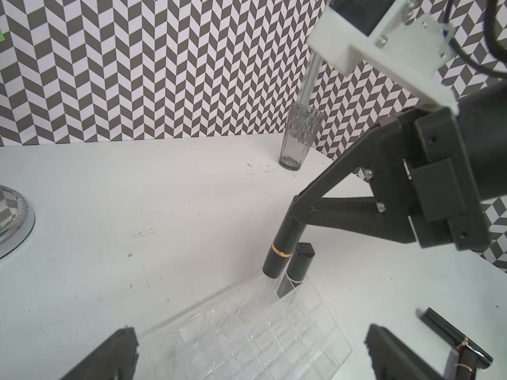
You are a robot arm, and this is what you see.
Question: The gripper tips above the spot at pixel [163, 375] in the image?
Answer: Yes

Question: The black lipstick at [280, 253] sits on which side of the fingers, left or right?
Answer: Right

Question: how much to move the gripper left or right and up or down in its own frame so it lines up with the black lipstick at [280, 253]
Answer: Right 1.6in / down 2.5in

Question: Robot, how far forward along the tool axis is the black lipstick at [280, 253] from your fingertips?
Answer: 4.8in

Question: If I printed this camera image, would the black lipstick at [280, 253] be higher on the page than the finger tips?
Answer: Yes

